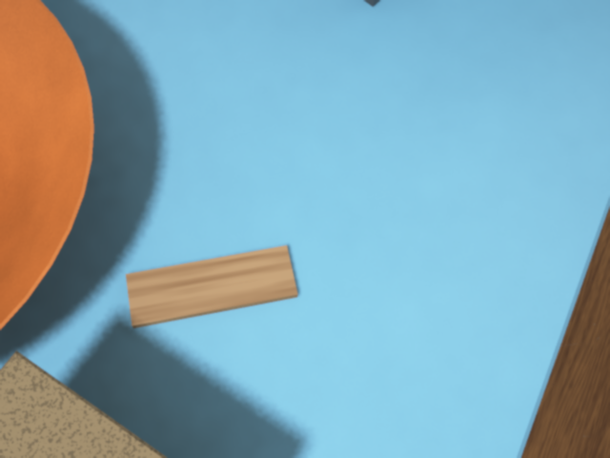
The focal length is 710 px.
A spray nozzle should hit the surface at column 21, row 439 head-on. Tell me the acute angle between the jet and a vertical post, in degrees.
0 degrees
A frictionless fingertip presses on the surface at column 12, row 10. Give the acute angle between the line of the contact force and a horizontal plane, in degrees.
43 degrees
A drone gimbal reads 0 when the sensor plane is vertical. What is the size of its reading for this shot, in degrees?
65 degrees
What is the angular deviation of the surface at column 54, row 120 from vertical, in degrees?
46 degrees
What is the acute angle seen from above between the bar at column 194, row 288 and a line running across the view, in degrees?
12 degrees
